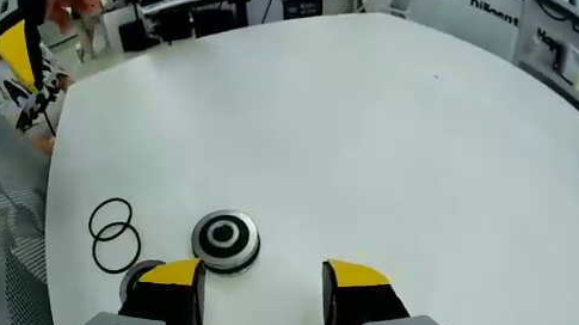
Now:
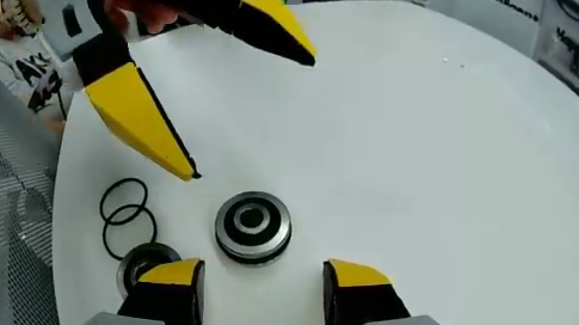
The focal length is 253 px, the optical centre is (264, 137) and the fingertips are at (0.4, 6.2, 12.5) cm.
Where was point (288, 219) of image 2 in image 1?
[256, 234]
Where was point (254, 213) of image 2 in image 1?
[225, 229]
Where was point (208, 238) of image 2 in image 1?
[187, 251]
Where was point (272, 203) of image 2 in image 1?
[241, 220]
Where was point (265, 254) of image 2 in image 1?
[236, 264]
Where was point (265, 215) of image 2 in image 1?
[235, 231]
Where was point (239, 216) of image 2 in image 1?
[212, 232]
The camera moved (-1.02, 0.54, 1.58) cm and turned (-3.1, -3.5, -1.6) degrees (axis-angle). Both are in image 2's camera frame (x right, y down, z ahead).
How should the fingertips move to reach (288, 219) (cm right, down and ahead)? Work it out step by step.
Match in image 1: (256, 234)
Lens distortion: small
Without the rotation = (256, 234) rotated by (3.1, 3.5, 1.6) degrees = (269, 219)
Disparity in x = 269 - 288 = -19 px
Pixels from centre = 269 - 264 = 5 px
Depth = (focal length * move right - pixels from centre * move ahead) / disparity = (253 * (-1.02) - 5 * 1.58) / (-19) = (-258.06 - 7.9) / (-19) = -265.96 / (-19) = 14.0 cm
Right of the camera ~ 1.4 cm
Down from the camera ~ 4.7 cm
From the fingertips = (right, down, depth) - fingertips = (1.4, 4.7, 14.0) - (0.4, 6.2, 12.5) = (1.0, -1.5, 1.5) cm
Between the fingers? maybe
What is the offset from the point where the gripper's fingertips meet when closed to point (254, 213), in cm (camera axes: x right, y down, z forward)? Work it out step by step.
Match in image 1: (225, 229)
Lens distortion: too large to triangulate
Estimated depth ~ 13.5 cm
Right of the camera = (x - centre x) * depth / focal length = (254 - 264) * 13.5 / 253 = -0.5 cm
Down from the camera = (y - centre y) * depth / focal length = (213 - 137) * 13.5 / 253 = 4.1 cm
From the fingertips = (right, down, depth) - fingertips = (-0.5, 4.1, 13.5) - (0.4, 6.2, 12.5) = (-0.9, -2.1, 1.0) cm
Between the fingers? no
